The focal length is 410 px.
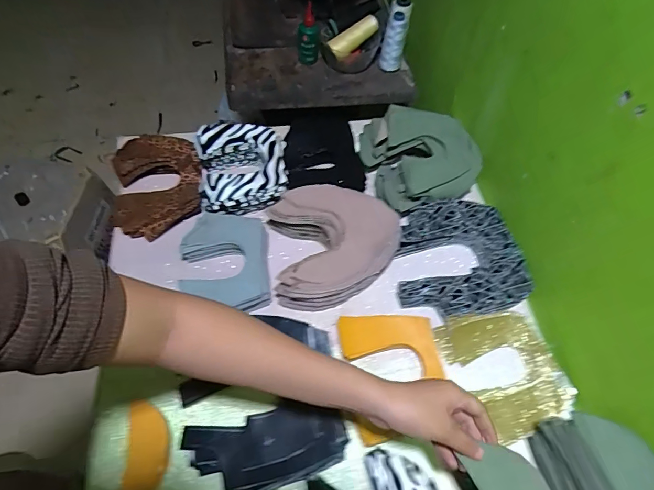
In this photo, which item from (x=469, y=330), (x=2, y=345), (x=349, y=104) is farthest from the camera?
(x=349, y=104)

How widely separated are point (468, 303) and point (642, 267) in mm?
204

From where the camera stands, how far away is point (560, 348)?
547 millimetres

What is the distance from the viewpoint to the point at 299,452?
0.471 metres

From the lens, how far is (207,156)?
26.61 inches

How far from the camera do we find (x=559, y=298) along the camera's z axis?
54.5 cm

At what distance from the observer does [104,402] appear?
1.664ft

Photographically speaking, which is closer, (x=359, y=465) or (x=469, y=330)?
(x=359, y=465)

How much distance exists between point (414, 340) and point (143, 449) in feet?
1.178

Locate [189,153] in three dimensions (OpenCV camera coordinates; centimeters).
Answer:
(-22.6, -15.1, 68.1)

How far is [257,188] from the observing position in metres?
0.642

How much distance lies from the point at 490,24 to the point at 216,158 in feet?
1.574

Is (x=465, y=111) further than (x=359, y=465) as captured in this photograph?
Yes

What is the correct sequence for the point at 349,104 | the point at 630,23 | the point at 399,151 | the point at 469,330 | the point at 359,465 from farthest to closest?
the point at 349,104 > the point at 399,151 > the point at 469,330 > the point at 359,465 > the point at 630,23

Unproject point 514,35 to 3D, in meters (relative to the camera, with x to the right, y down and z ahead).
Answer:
(0.268, -0.300, 0.589)

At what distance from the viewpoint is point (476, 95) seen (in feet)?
2.328

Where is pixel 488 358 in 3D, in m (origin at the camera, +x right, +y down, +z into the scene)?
(0.221, 0.155, 0.565)

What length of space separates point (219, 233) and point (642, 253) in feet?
1.693

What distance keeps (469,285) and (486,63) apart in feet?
1.185

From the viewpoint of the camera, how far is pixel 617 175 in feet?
1.416

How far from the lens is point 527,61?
57.3cm

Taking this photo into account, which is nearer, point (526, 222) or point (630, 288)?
point (630, 288)

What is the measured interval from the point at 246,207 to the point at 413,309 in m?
0.298
